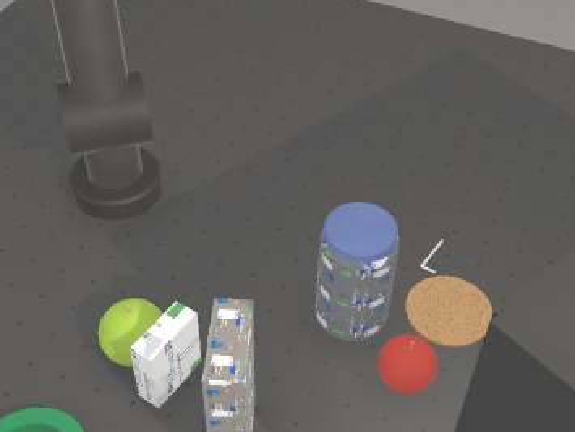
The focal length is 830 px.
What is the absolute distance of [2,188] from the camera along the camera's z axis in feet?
3.670

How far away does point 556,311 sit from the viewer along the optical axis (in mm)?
468

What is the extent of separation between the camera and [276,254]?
104.5 centimetres

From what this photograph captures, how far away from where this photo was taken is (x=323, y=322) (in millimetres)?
950

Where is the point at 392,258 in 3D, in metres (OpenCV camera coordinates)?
(0.111, 0.044, 0.869)

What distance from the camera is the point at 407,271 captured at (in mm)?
1029

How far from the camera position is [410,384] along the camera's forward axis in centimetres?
86.9

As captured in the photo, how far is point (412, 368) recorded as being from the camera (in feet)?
2.836

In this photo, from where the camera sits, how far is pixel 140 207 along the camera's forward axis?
1.076 m

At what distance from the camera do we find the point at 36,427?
0.855 meters
